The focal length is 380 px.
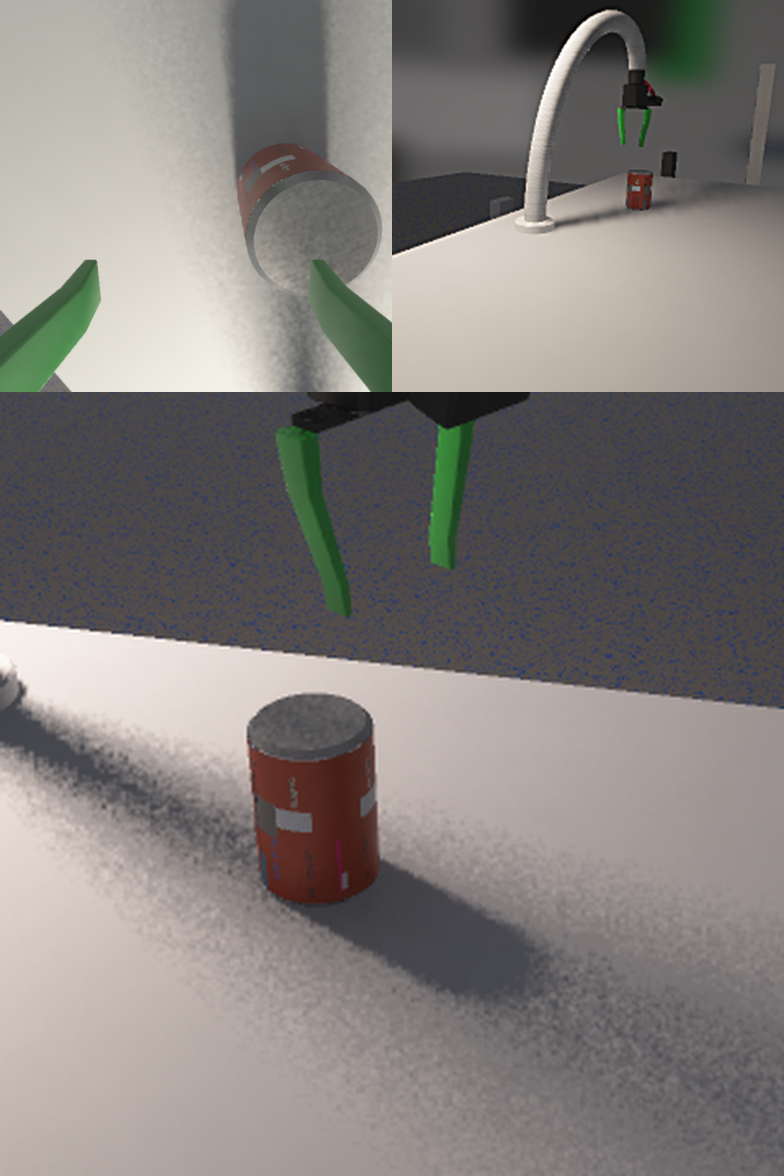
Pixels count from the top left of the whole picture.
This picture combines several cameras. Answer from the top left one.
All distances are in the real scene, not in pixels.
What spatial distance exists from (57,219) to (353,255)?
23.7cm

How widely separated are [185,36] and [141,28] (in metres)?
0.033

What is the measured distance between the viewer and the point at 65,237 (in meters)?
0.330

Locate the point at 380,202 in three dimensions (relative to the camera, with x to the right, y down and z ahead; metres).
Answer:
(0.151, 0.005, 0.307)

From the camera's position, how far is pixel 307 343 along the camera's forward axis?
34.6cm

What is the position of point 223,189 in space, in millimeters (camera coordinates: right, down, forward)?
(23, -5, 311)

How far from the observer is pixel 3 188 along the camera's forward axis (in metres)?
0.321

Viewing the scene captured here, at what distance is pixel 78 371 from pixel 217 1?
13.64 inches

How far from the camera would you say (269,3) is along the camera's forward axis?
272mm

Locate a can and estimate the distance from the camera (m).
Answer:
[305,217], 0.199 m

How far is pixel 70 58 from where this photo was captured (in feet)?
0.951

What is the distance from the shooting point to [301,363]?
13.88 inches

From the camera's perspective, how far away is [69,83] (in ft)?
0.967

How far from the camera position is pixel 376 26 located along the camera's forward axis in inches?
10.72
